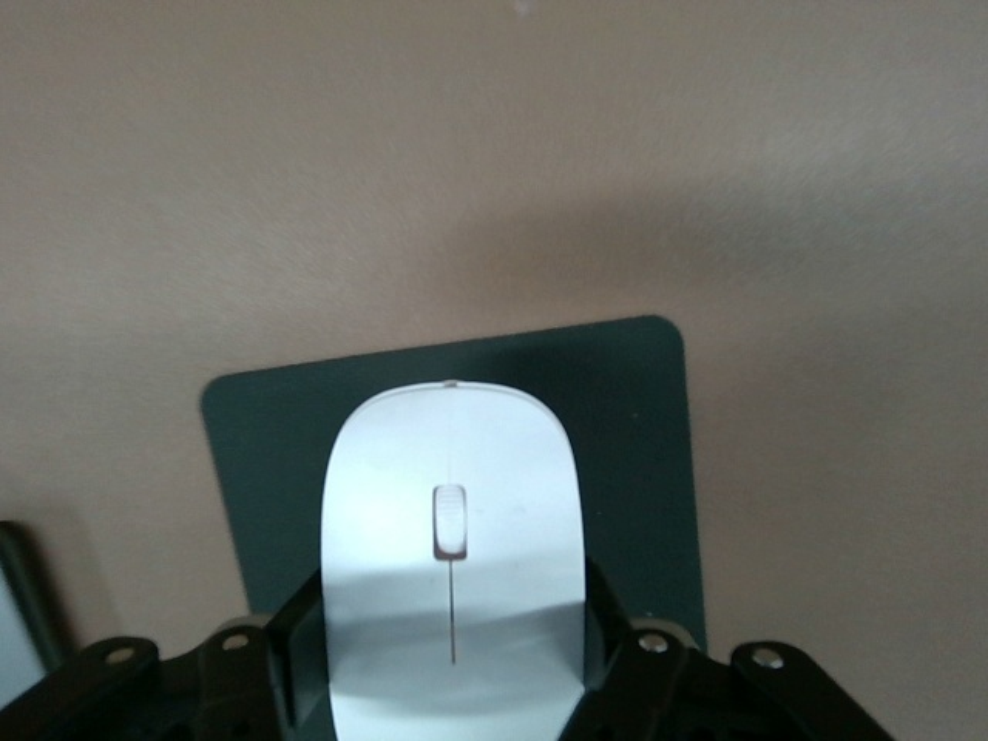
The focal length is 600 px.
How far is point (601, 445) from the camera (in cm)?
20.1
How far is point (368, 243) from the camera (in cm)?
19.2
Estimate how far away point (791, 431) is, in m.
0.203
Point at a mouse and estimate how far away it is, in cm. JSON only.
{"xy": [454, 590], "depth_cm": 12.3}
